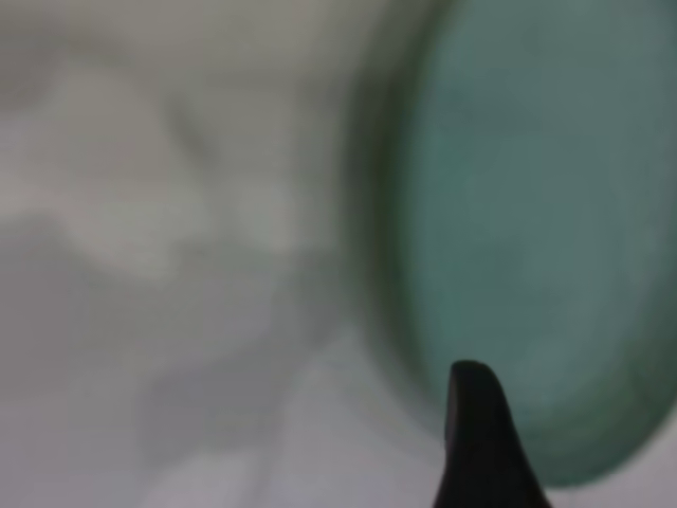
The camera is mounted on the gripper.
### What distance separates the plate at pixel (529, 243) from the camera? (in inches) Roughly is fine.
It's about 9 in away.

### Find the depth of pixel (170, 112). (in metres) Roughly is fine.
It's about 0.16 m away.

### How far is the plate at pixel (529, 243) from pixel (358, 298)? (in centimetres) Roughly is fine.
Around 8 cm.

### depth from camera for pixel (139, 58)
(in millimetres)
Looks like 152 mm.

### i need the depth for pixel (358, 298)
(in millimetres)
Maybe 201 mm.

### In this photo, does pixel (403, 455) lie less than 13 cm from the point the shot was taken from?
No.

